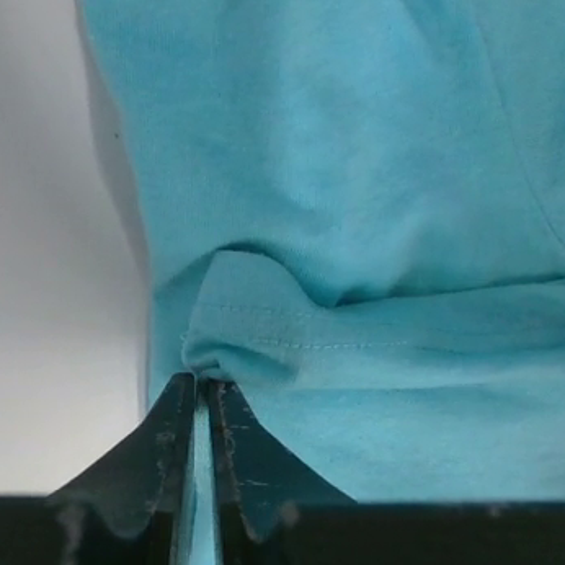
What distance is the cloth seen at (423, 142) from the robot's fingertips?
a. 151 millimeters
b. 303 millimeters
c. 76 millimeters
c
